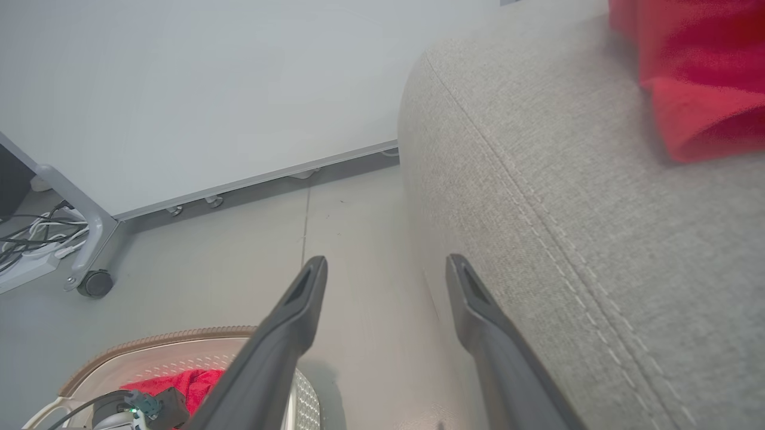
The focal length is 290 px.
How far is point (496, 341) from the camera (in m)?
0.070
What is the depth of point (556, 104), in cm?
14.9
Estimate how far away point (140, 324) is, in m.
0.566
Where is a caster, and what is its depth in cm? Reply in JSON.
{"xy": [97, 284], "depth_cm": 62.7}
